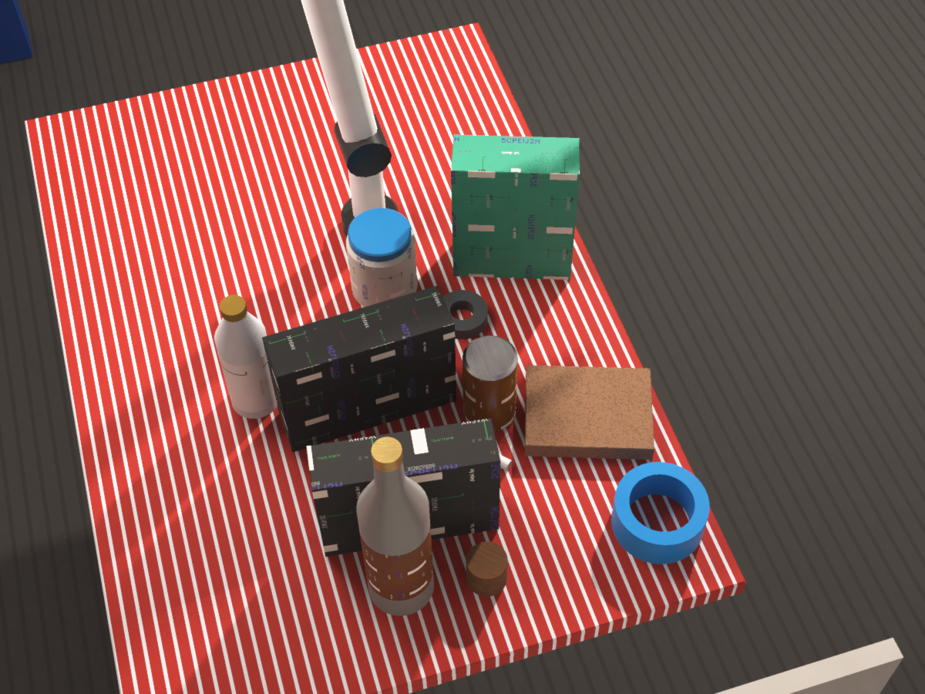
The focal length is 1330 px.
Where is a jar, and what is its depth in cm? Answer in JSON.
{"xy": [381, 256], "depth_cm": 167.6}
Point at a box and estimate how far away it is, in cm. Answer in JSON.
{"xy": [430, 461], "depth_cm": 145.2}
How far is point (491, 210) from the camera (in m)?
1.692
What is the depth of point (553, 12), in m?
3.238
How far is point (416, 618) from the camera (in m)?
1.514
